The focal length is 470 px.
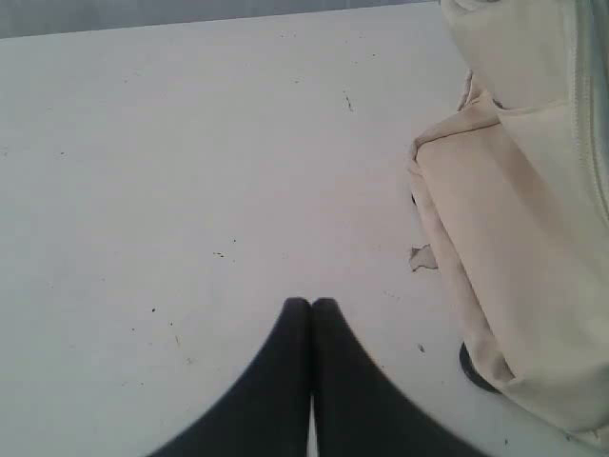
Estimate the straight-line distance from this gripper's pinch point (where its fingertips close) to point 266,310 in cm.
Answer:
17.3

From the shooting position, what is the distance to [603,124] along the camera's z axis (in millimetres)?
175

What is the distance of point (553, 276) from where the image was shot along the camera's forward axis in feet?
0.837

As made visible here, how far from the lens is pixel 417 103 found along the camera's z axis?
1.540 ft

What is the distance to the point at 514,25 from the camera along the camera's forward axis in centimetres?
21.3

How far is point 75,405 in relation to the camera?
249 mm

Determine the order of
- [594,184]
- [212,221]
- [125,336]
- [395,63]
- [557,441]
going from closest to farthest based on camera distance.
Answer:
[594,184] → [557,441] → [125,336] → [212,221] → [395,63]

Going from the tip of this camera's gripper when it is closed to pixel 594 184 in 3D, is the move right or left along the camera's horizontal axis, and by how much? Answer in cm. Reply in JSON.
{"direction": "right", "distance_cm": 11.1}

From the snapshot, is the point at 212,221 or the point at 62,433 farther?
the point at 212,221

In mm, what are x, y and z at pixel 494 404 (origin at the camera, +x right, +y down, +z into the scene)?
(97, 99, 240)

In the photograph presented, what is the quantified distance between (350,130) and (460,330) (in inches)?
8.81

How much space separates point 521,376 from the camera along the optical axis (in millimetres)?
226

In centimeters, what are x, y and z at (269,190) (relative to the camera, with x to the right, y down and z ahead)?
(-2.7, -1.4, 37.7)

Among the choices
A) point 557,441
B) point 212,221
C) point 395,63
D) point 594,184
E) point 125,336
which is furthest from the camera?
point 395,63

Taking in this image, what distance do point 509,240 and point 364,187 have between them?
0.124m

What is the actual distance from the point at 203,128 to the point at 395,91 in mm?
201

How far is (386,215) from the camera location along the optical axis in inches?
13.67

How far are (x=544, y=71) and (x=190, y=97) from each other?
14.97 inches

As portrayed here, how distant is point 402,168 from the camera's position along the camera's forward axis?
1.276 ft

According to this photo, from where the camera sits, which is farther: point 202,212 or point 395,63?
point 395,63

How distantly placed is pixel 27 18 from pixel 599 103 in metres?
0.800

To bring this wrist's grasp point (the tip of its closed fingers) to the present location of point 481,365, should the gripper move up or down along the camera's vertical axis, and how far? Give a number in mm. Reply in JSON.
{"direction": "down", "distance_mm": 49}

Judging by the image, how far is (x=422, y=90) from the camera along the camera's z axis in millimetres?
487

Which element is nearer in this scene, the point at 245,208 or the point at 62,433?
the point at 62,433

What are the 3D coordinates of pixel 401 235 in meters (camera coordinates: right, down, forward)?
(0.069, 0.020, 0.332)

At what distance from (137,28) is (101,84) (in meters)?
0.164

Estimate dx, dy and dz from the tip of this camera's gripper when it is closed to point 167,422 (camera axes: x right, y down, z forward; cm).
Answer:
(-7.0, 7.7, 12.0)
